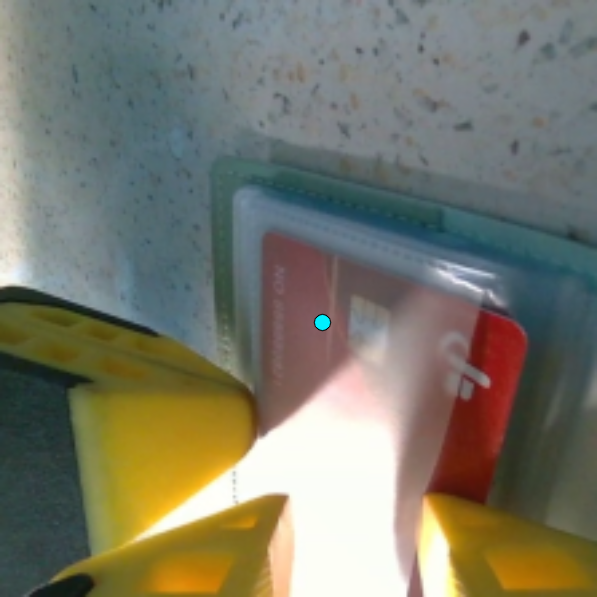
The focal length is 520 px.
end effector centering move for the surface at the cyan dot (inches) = 0.3 to the left, 1.1 up
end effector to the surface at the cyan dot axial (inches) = 0.9
